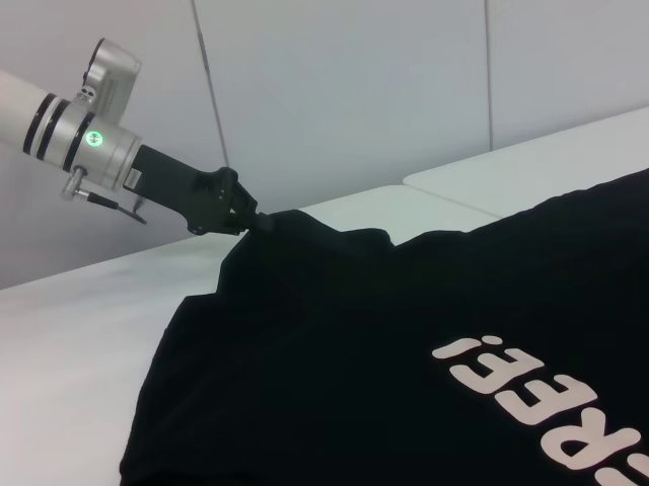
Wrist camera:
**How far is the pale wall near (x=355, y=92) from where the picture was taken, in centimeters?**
84.0

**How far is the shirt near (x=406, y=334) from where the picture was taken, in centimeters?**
44.5

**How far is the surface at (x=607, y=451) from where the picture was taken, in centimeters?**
31.1

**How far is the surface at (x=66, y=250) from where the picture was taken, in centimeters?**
76.7

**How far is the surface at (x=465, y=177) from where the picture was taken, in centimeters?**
80.2

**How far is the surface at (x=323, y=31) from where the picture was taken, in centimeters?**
80.0

